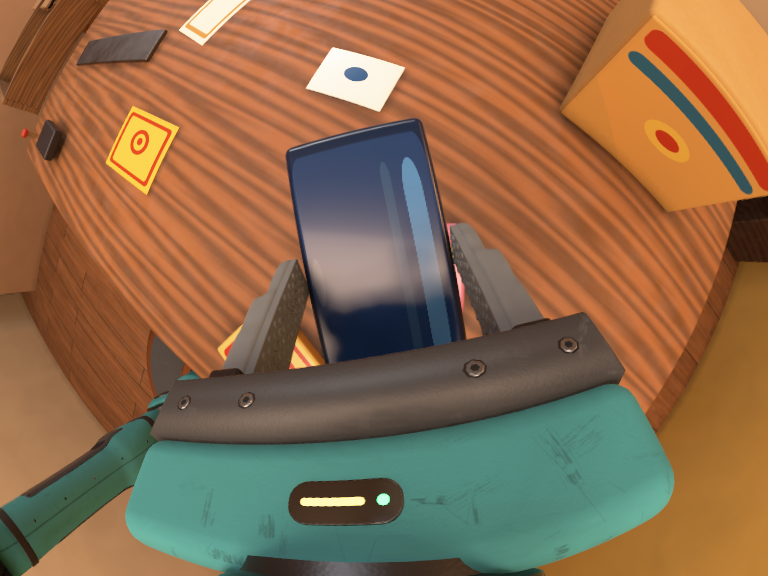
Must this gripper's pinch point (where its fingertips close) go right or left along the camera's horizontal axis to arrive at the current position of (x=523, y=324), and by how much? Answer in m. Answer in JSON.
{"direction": "right", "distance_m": 0.042}

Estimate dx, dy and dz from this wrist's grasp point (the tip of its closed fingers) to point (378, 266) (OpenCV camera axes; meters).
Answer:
(0.001, 0.004, -0.003)

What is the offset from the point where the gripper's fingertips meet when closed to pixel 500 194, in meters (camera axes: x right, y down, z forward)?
(0.165, -0.115, 0.248)

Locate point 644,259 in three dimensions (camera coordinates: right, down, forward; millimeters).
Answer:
(419, -46, 382)

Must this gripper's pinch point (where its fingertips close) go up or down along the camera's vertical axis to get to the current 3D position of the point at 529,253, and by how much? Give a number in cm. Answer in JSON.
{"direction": "up", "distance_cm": 3.4}

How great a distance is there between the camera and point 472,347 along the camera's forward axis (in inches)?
2.49

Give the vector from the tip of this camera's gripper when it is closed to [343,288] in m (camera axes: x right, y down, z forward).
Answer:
(-0.016, 0.014, -0.001)

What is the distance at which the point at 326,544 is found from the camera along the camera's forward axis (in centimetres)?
3.5

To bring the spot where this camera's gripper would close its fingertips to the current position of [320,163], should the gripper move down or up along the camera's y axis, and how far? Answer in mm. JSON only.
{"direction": "up", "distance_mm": 48}

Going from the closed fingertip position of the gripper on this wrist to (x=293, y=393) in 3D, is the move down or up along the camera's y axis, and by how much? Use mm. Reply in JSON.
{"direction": "down", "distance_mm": 37}

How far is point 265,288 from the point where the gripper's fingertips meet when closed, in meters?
0.339

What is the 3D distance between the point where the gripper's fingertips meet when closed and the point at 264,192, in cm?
35.4

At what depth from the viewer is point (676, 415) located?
1009mm

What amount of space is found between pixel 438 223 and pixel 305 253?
0.217 feet

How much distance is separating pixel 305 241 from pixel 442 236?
67 millimetres

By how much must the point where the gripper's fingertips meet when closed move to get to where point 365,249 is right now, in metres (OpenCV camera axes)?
(-0.005, -0.004, -0.004)

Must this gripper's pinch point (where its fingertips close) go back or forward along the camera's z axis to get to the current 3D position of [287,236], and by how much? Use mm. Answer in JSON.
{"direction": "forward", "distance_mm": 282}

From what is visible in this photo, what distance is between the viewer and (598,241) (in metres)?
0.390

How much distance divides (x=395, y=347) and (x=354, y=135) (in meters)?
0.107

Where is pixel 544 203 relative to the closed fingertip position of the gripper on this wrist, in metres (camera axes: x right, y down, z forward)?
(0.232, -0.106, 0.243)
